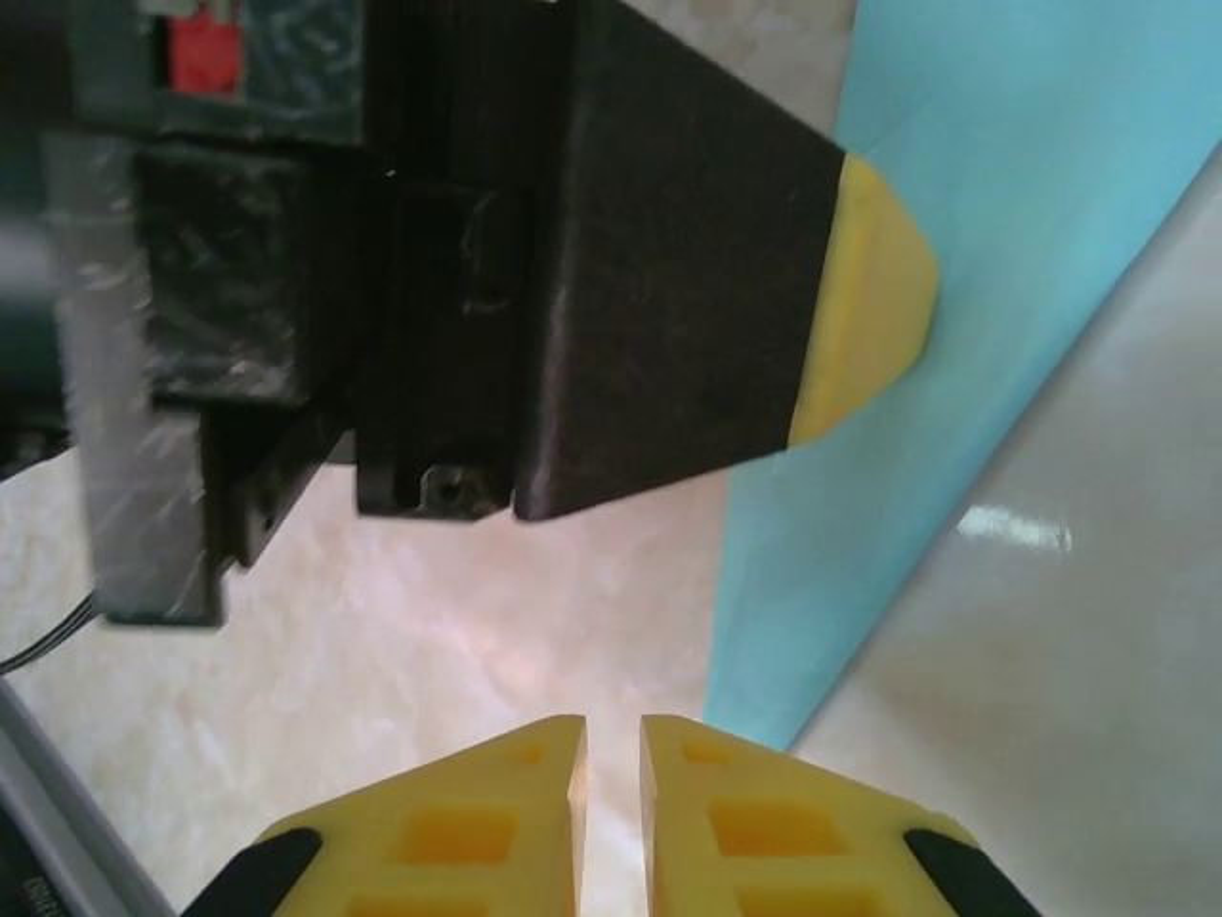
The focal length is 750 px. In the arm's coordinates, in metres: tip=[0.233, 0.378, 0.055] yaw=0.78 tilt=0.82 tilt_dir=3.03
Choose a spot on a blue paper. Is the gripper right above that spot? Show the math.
Blue paper: at (1037, 128)
Spot straight below the gripper: (769, 700)
Error right in the picture ~ 0.050 m
Error up in the picture ~ 0.090 m
Picture right, in the arm's axes = (cos(yaw), sin(yaw)) = (cos(0.78), sin(0.78)) = (0.711, 0.703)
Picture up, in the arm's axes = (-sin(yaw), cos(yaw)) = (-0.703, 0.711)
Move = error right * picture right + error up * picture up = 0.050 * (0.711, 0.703) + 0.090 * (-0.703, 0.711) = (-0.028, 0.099) m
Goal = tip + move = (0.233, 0.378) + (-0.028, 0.099) = (0.205, 0.477) m
Length of the move = sqrt((-0.028)**2 + 0.099**2) = 0.103 m
Lined up (within 0.02 m)? 0.103 >= 0.02, so no
